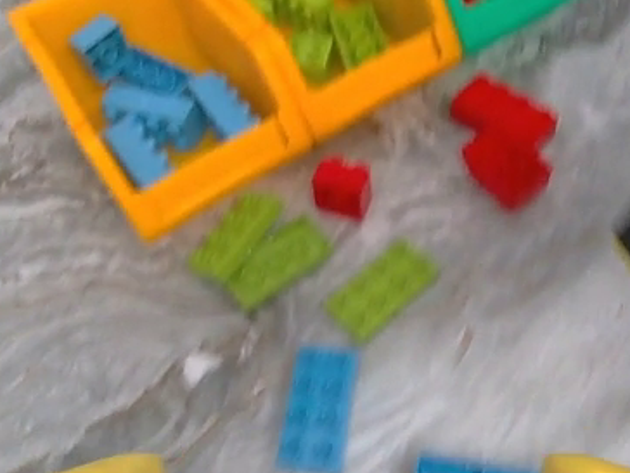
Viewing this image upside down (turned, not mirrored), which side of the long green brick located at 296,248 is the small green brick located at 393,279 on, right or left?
left
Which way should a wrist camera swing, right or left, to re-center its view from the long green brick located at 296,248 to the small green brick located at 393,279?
right
